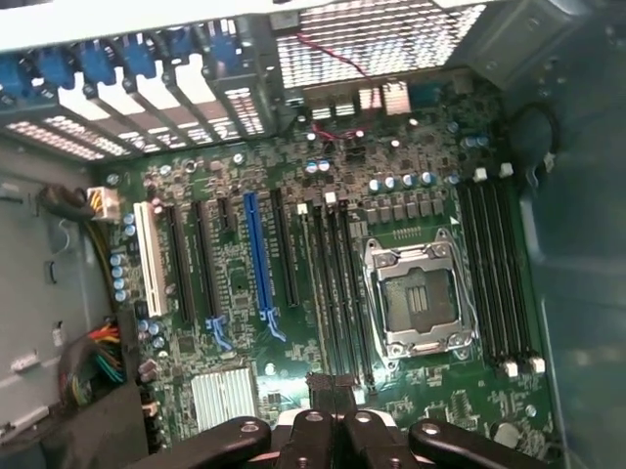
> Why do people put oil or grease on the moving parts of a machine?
Lubricant reduces friction, so the parts move smoothly and wear out more slowly.
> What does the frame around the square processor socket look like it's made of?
Silvery metal
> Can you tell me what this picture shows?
It shows the inside of an open computer case with a green motherboard, seen from above, with a dark gripper reaching in from the bottom edge.
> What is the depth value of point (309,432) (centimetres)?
Its depth is about 9.0 centimetres.
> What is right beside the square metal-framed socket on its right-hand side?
A group of long black memory slots stands just to the right of the socket.
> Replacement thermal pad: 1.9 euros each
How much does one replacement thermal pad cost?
1.9 euros
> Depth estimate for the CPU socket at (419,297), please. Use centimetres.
It's about 29.6 centimetres away.
